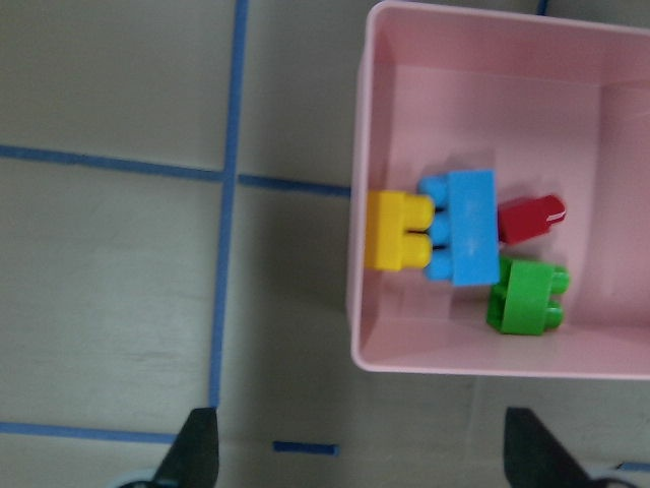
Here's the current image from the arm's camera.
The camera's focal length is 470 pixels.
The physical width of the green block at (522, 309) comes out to 2.4 inches.
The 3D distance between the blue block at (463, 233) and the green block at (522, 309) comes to 3.3 inches.
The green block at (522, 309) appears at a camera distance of 15.7 inches.
